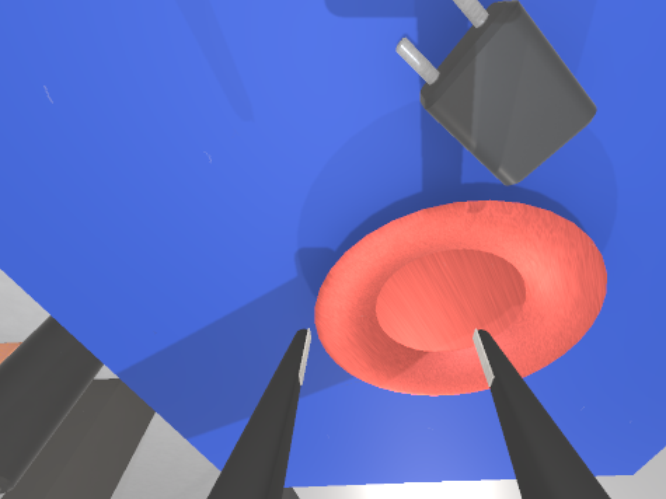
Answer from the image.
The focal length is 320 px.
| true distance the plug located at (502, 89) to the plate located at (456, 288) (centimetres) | 9.9 |
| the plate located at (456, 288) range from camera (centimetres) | 16.1 |
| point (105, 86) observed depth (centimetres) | 12.3 |
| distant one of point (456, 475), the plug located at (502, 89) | point (456, 475) |
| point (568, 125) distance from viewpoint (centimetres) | 9.4 |
